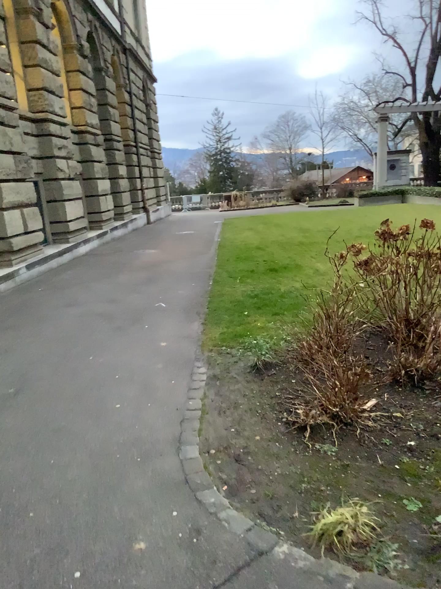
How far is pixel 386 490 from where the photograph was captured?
2.38 meters

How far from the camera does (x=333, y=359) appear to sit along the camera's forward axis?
3.33 metres

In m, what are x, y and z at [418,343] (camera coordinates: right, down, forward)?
(1.50, 0.41, 3.70)

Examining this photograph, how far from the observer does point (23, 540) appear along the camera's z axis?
2225 millimetres

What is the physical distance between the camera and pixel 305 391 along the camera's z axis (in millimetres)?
3375

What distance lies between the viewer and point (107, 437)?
3.11 m

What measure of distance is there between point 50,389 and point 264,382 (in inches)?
67.4

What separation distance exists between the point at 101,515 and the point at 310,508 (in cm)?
100

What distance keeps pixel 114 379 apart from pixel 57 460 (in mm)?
1188

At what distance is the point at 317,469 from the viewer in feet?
8.50

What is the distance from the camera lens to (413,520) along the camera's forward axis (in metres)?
2.17

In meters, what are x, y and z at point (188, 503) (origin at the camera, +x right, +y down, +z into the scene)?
(-0.15, 1.06, 2.41)

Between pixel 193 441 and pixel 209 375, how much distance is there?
42.1 inches

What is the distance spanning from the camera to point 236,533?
2182 millimetres

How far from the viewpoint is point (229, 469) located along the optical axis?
2.69 meters

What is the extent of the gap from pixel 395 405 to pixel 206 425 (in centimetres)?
123

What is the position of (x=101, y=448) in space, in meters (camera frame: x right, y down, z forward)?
(-0.72, 0.98, 2.98)
